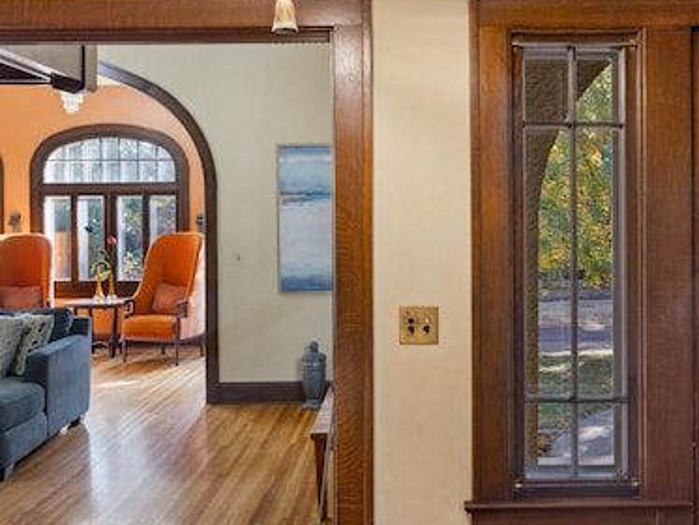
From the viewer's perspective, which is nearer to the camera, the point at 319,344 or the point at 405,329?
the point at 405,329

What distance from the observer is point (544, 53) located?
2.09 m

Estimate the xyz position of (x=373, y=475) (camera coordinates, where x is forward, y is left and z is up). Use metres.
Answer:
(2.18, -0.08, -0.62)

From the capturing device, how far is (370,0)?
82.1 inches

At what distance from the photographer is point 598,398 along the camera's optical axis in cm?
215

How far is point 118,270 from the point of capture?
8640 millimetres

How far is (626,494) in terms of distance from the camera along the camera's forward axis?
212 centimetres

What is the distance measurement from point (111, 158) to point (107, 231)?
84cm

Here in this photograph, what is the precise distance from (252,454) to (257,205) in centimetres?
208

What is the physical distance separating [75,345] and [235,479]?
5.68 feet

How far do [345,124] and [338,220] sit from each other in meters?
0.28

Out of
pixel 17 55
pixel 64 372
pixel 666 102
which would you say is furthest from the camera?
pixel 64 372

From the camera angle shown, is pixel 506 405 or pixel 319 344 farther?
pixel 319 344

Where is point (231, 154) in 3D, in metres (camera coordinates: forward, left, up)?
(6.03, 0.95, 0.88)

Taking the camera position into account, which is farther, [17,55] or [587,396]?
[17,55]

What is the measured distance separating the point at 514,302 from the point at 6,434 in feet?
11.5

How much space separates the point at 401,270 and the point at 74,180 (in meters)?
7.34

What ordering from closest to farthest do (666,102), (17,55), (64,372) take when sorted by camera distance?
(666,102)
(17,55)
(64,372)

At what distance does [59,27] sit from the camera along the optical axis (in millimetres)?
2191

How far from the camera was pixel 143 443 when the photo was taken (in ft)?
16.9

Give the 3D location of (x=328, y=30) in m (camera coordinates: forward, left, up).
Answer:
(2.14, 0.06, 0.69)

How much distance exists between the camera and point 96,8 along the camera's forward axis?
217 cm

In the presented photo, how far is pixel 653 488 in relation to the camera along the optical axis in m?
2.10
